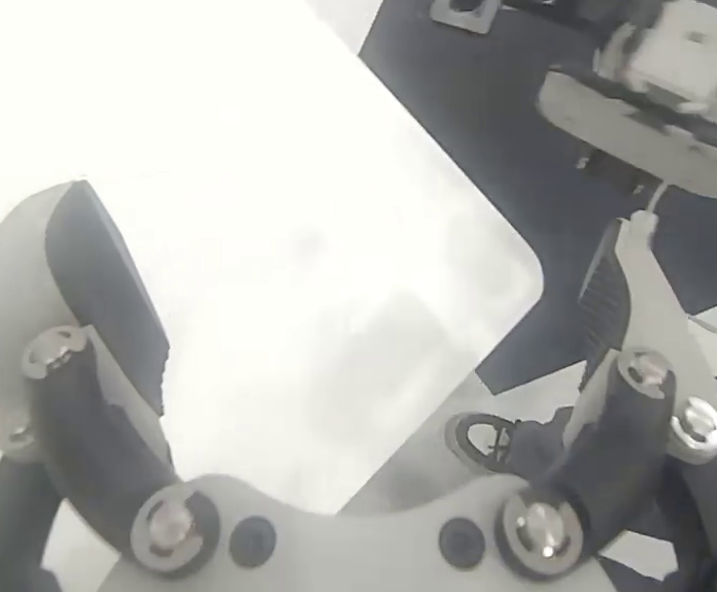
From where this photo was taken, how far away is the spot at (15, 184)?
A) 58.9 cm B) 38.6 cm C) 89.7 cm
B) 38.6 cm
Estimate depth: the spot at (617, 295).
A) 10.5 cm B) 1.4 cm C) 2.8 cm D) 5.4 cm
A) 10.5 cm
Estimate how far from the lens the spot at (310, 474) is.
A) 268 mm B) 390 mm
B) 390 mm
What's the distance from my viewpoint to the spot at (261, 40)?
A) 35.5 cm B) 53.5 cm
B) 53.5 cm
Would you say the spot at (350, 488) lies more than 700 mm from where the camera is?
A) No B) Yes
A) No
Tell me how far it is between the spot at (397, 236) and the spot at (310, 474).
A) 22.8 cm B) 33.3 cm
A) 22.8 cm
